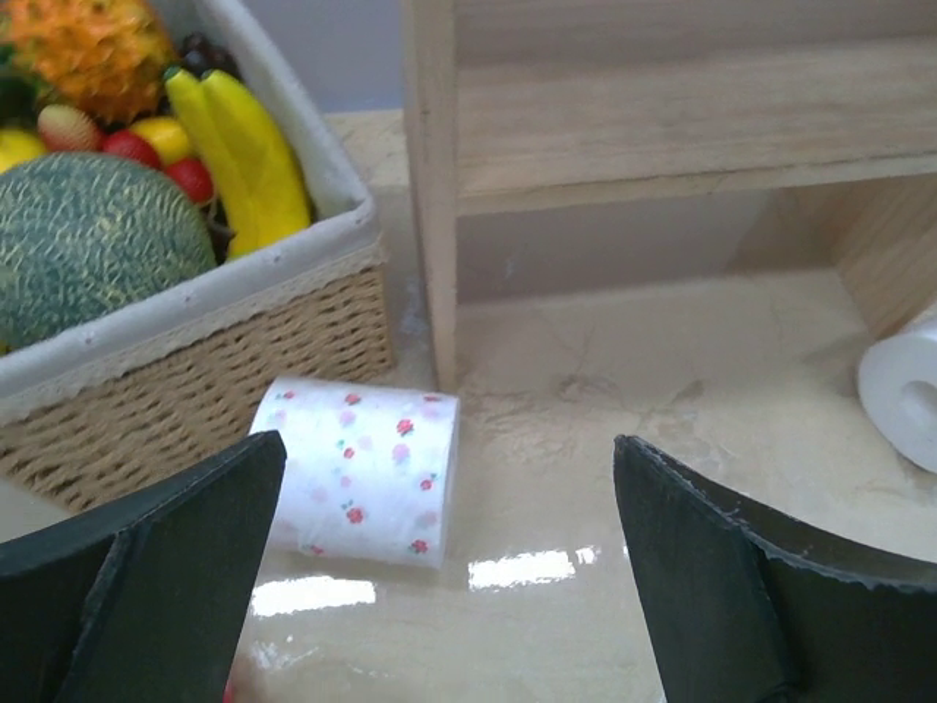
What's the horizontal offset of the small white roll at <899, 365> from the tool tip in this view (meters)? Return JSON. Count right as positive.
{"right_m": 0.319}
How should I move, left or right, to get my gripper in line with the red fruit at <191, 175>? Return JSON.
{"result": "left"}
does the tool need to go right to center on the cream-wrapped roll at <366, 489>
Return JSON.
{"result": false}
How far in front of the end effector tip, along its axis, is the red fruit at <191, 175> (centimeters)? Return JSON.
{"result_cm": 30.3}
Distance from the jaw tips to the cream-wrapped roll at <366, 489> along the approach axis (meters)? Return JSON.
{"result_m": 0.076}
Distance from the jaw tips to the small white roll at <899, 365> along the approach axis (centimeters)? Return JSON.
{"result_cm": 18.8}
